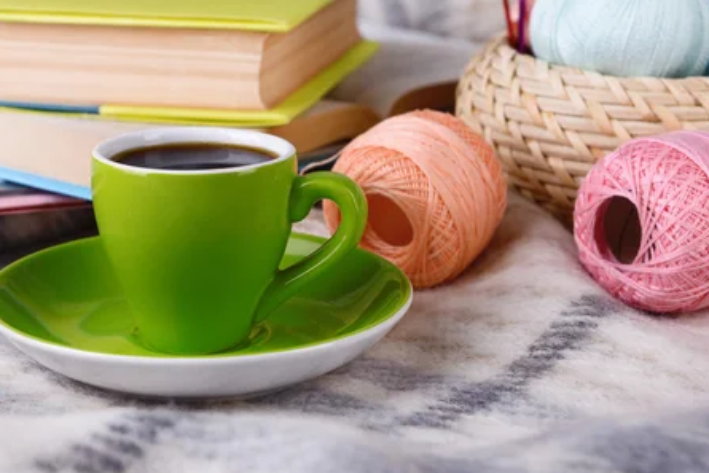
[INFO] camera-to-light blue yarn ball at <626, 15> distance: 65.2 centimeters.
[INFO] camera-to-green saucer at <107, 324> distance: 61.1 centimeters.
[INFO] camera depth of the green coffee cup at <211, 233>: 56.5 centimeters.
[INFO] Euclidean the green saucer at <107, 324>–the light blue yarn ball at <626, 15>: 22.8 centimeters.
[INFO] estimated depth of the ball of yarn at <424, 193>: 63.8 centimeters.
[INFO] depth of the surface at <195, 31>: 68.6 centimeters.
